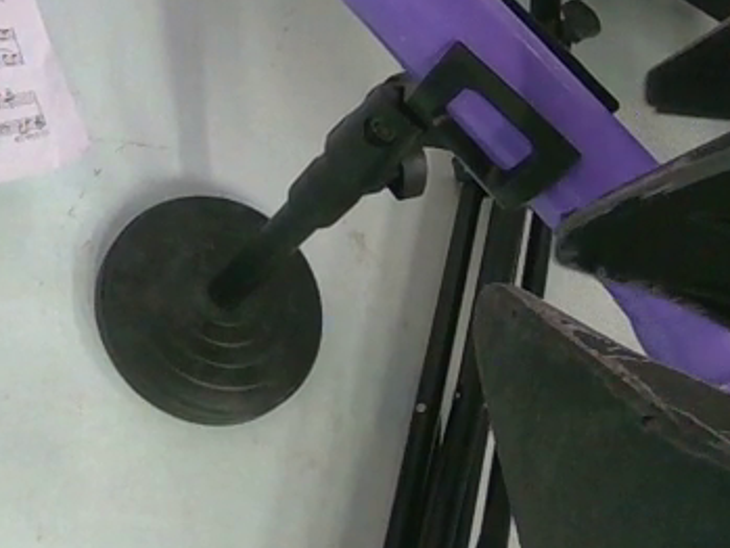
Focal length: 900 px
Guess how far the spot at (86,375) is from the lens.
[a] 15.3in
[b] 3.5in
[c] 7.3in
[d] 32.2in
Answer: a
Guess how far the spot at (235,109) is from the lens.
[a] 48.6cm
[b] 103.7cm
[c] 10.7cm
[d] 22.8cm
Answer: a
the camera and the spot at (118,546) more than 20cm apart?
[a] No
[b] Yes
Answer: b
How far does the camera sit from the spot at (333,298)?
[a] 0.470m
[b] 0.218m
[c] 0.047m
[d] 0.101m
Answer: a
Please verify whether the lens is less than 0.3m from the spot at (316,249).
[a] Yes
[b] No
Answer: b
